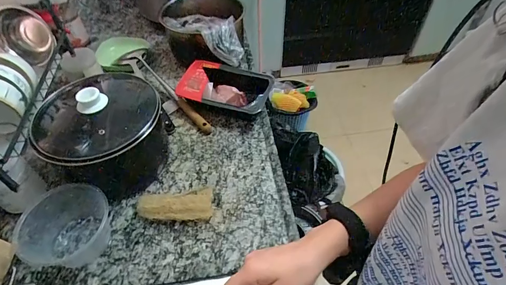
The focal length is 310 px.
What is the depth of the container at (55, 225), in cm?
54.2
